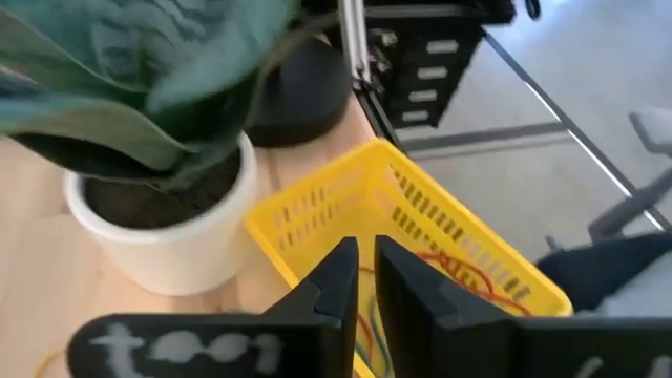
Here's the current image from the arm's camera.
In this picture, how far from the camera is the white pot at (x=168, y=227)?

16.7 centimetres

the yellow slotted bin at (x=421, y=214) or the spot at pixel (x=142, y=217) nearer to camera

the spot at pixel (x=142, y=217)

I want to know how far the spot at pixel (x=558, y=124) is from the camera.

169.1 centimetres

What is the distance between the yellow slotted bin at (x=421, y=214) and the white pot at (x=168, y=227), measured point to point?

15.5 centimetres

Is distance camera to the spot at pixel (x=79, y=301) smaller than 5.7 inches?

no

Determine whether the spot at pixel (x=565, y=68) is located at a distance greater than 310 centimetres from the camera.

no

